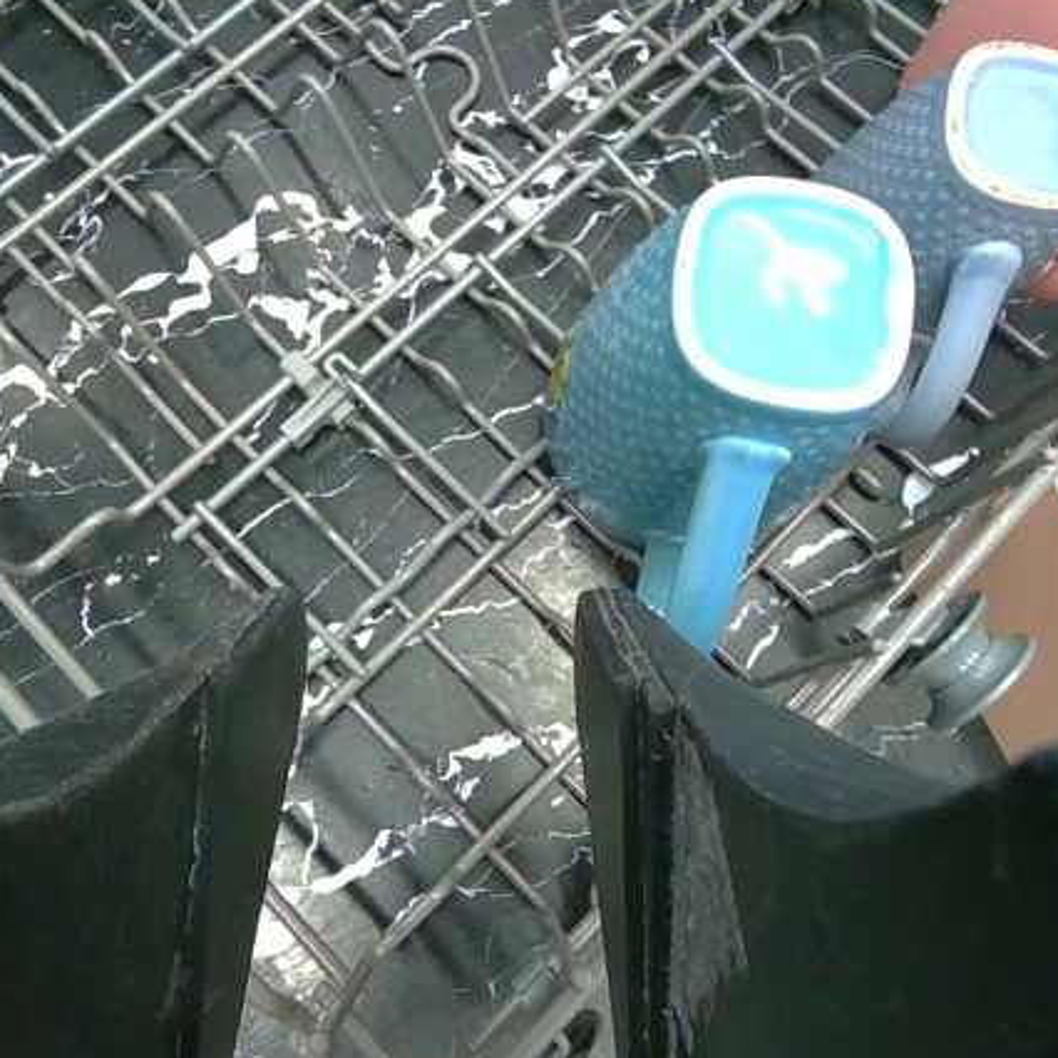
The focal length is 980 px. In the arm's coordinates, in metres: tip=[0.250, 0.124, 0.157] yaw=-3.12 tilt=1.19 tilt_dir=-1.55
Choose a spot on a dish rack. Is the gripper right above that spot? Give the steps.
Dish rack: pixel (351, 212)
Where the gripper would land: (458, 702)
Gap right in the picture ≈ -0.036 m
Gap up in the picture ≈ 0.162 m
Picture right, in the arm's axes = (cos(yaw), sin(yaw)) = (cos(-3.12), sin(-3.12)) = (-1.000, -0.022)
Picture up, in the arm's axes = (-sin(yaw), cos(yaw)) = (0.022, -1.000)
Move = gap right * picture right + gap up * picture up = -0.036 * (-1.000, -0.022) + 0.162 * (0.022, -1.000) = (0.040, -0.161) m
Target = tip + move = (0.250, 0.124) + (0.040, -0.161) = (0.290, -0.037) m
Length of the move = sqrt(0.040^2 + (-0.161)^2) = 0.166 m
Lined up (within 0.02 m)? 0.166 >= 0.02, so no
